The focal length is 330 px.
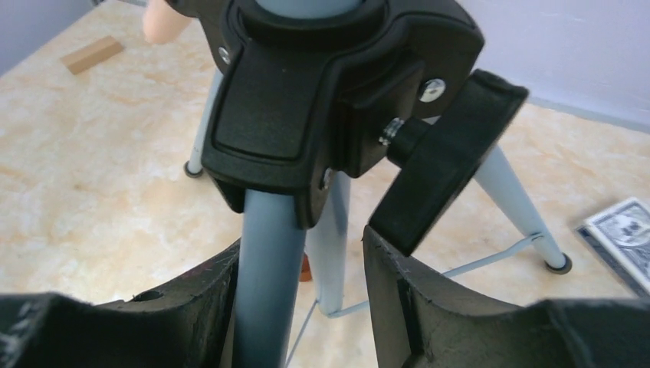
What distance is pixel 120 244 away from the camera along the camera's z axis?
0.32 metres

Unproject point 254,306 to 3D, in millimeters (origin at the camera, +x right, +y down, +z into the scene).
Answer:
(-19, 32, 89)

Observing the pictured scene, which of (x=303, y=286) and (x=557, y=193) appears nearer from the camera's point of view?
(x=303, y=286)

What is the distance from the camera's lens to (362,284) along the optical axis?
298 mm

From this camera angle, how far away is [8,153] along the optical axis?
0.39m

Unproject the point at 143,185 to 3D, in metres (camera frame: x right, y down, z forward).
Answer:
(-0.198, 0.000, 0.359)

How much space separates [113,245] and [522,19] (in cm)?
49.5

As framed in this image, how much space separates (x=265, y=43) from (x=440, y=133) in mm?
52

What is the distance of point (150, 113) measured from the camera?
0.42m

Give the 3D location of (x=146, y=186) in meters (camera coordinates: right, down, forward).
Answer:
(-0.194, 0.000, 0.358)

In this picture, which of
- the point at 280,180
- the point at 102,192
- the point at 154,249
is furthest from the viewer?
the point at 102,192

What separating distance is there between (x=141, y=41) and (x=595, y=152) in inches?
24.43

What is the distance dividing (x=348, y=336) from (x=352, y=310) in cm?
2.0

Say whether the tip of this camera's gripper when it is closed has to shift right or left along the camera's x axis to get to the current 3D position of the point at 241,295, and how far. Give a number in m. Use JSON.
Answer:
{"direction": "left", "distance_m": 0.019}

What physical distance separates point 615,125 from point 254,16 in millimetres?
482

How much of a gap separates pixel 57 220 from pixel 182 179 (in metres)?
0.13

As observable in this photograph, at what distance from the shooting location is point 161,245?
1.057 feet

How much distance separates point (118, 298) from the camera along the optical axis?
0.972 feet

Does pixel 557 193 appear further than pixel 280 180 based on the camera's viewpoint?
Yes

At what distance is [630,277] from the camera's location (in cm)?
28.2

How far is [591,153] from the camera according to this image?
1.205 ft

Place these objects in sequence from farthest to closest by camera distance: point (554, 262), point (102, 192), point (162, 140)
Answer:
point (162, 140)
point (102, 192)
point (554, 262)

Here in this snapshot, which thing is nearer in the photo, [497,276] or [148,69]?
[497,276]

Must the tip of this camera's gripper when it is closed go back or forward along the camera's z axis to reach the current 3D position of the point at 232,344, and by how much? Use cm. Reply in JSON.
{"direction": "back", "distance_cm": 6.5}

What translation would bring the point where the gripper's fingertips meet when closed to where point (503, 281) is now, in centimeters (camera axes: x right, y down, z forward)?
(16.5, 6.5, 14.7)

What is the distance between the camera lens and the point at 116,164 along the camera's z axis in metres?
0.38

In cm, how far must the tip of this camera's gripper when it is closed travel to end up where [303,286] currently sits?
16.7
